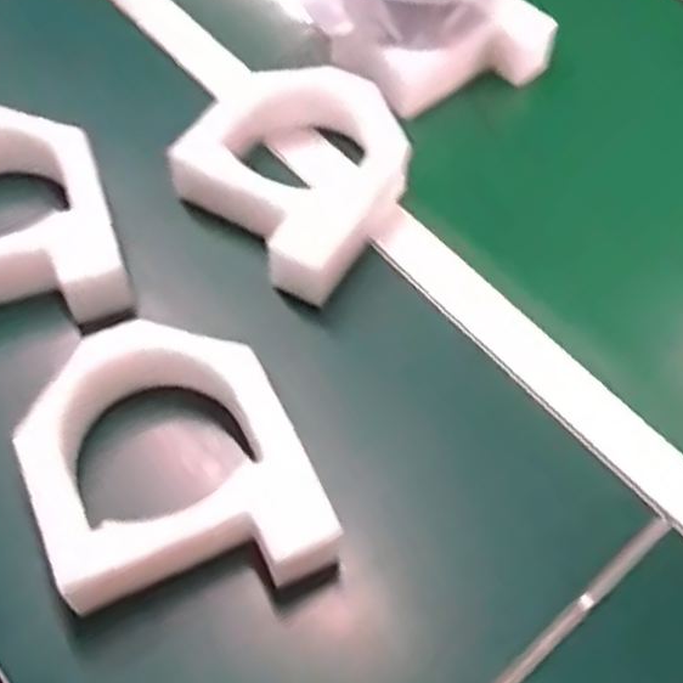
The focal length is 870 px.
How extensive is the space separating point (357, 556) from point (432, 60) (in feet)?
1.295

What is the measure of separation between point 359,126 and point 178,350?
0.234m

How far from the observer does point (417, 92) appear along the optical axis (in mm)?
683

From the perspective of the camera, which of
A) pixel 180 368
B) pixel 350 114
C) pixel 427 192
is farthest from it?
pixel 427 192

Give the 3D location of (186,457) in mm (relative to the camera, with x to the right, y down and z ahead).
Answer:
(-93, 70, 534)

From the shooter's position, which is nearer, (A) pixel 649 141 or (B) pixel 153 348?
(B) pixel 153 348

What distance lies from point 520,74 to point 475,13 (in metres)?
0.074

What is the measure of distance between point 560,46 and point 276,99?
0.329m

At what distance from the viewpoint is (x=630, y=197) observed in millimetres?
958

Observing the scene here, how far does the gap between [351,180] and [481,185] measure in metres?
0.337

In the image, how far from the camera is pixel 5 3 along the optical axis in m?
0.753

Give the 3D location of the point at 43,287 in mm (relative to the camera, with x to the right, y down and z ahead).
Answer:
(-201, -37, 593)

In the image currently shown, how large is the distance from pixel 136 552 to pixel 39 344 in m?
0.193

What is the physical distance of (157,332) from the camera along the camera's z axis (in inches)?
20.35

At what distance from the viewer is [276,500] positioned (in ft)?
1.591

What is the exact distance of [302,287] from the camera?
0.589m

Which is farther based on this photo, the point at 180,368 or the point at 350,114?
the point at 350,114

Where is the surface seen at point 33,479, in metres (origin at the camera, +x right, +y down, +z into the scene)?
(-0.167, 0.075, 0.484)

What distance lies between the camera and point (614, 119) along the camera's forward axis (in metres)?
0.890

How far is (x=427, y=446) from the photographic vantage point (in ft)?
2.139

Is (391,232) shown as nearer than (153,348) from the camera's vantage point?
No

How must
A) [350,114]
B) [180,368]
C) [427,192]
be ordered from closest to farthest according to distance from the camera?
[180,368] < [350,114] < [427,192]

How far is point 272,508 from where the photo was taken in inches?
19.03
